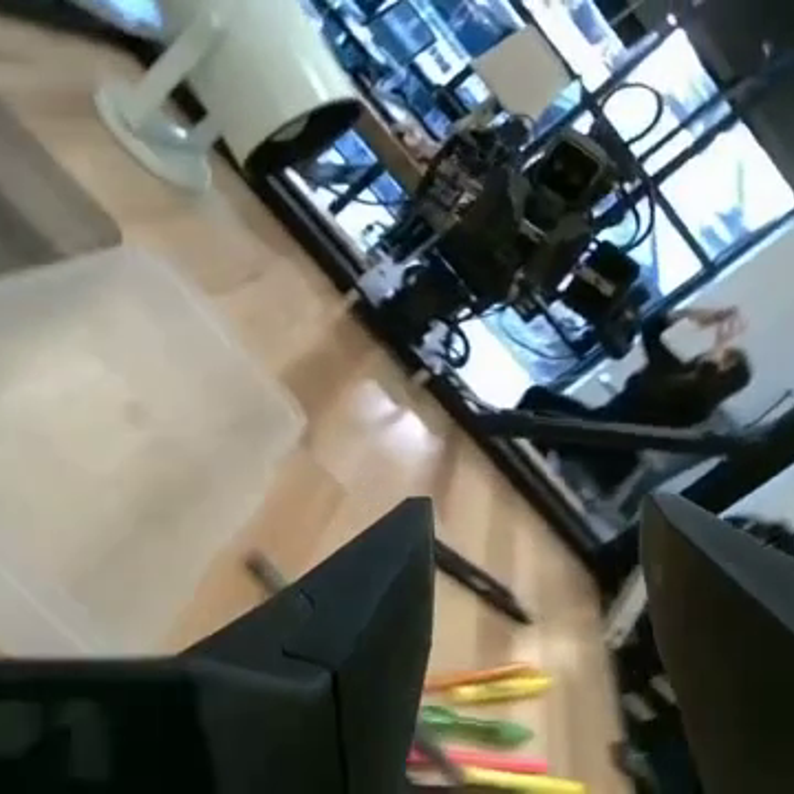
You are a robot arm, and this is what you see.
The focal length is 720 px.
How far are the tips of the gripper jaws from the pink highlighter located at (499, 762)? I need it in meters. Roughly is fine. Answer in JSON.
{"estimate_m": 0.35}
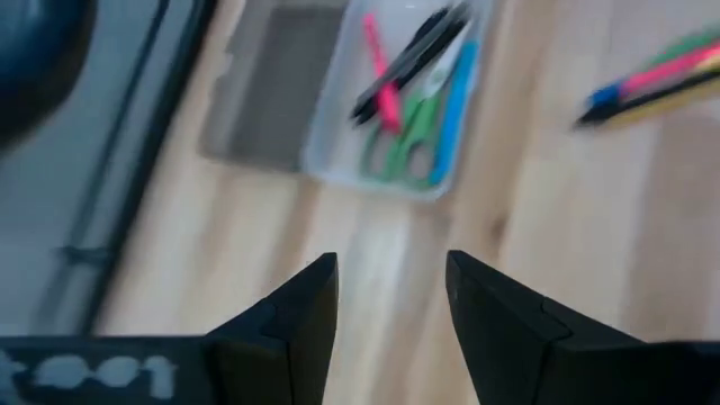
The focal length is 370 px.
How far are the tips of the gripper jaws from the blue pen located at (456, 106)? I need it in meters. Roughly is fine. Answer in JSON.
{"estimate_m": 0.24}
